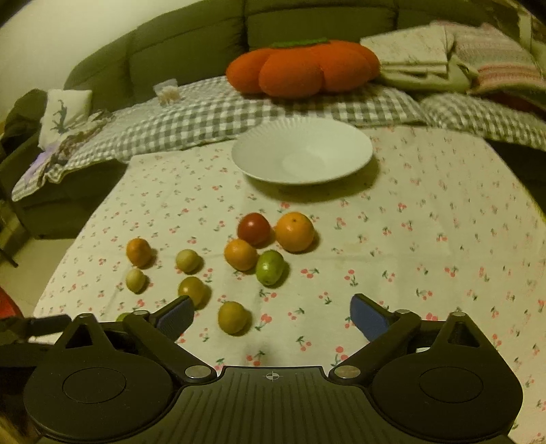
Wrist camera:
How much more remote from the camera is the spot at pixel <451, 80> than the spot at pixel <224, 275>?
0.168 m
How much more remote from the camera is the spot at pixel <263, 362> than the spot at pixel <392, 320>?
0.106 m
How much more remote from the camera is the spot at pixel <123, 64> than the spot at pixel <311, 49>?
0.430 m
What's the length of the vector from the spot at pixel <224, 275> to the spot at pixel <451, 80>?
0.684 m
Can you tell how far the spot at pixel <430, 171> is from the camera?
0.334 m
